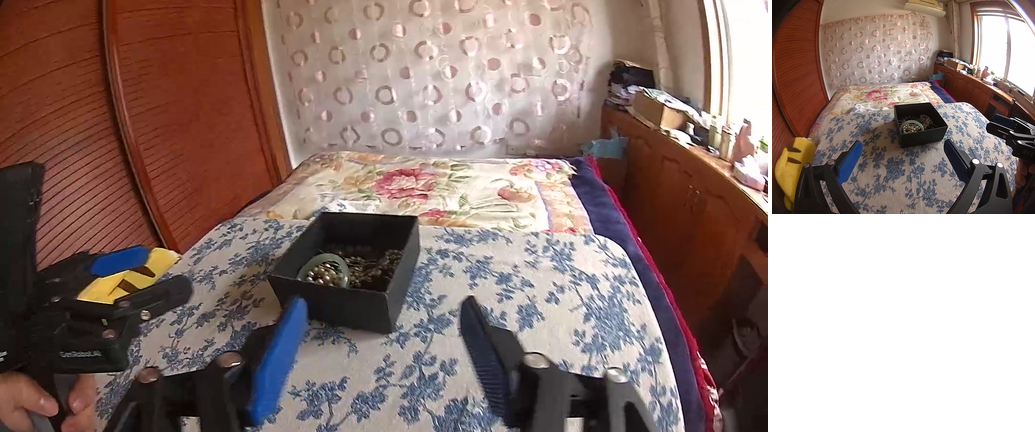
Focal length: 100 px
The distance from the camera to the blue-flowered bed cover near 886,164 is 0.22 meters.
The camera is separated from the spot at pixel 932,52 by 1.92 meters.
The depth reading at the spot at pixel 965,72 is 1.42 meters.
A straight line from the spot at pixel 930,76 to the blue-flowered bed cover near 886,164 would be 1.98 meters long.
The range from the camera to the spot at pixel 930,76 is 1.91 meters.
